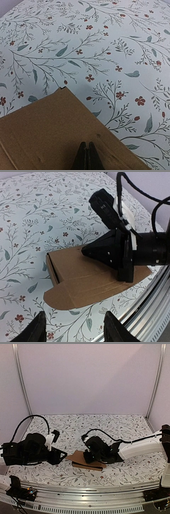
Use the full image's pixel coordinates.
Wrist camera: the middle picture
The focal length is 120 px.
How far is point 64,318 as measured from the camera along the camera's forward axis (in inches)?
9.63

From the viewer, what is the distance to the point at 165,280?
402 mm

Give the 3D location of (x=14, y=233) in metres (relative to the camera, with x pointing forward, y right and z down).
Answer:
(0.297, -0.198, -0.068)

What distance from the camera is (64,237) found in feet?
1.12

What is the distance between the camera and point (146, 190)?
60.0 cm

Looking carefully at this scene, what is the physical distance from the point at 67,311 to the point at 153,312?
0.906ft

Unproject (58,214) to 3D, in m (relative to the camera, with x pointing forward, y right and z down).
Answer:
(0.375, -0.086, -0.139)

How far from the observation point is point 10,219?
12.26 inches

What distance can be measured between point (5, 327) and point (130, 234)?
304mm

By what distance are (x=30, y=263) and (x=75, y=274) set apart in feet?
0.45

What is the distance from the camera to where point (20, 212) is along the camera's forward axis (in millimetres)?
335

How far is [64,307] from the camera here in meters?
0.15

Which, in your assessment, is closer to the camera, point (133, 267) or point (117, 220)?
point (117, 220)

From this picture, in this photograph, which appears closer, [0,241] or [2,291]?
[2,291]

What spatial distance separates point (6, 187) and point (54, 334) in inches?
21.51

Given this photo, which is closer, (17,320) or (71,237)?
(17,320)

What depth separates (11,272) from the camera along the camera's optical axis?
0.25 metres

